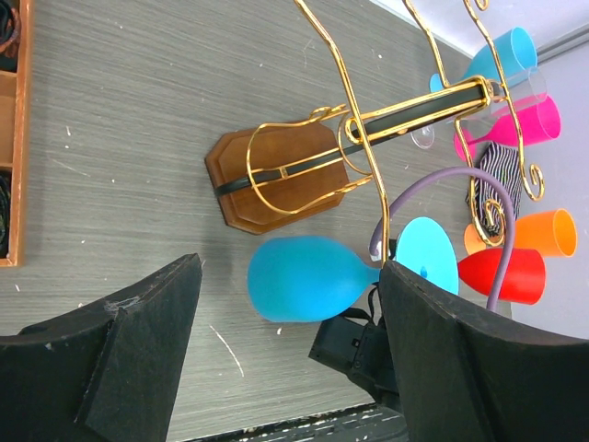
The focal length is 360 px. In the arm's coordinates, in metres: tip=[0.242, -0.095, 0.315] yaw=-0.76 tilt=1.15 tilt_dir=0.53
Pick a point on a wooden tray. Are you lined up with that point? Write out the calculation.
Wooden tray: pixel (15, 85)
Going straight down, the gripper lands at: (151, 280)
Error right in the picture ≈ -0.142 m
Error up in the picture ≈ 0.175 m
Picture right, in the arm's axes = (cos(yaw), sin(yaw)) = (cos(-0.76), sin(-0.76)) = (0.725, -0.689)
Picture up, in the arm's axes = (-sin(yaw), cos(yaw)) = (0.689, 0.725)
Move = error right * picture right + error up * picture up = -0.142 * (0.725, -0.689) + 0.175 * (0.689, 0.725) = (0.018, 0.225) m
New position = tip + move = (0.242, -0.095) + (0.018, 0.225) = (0.260, 0.130) m
Distance to move = sqrt(0.018^2 + 0.225^2) = 0.226 m
Lined up (within 0.02 m)? 0.226 >= 0.02, so no
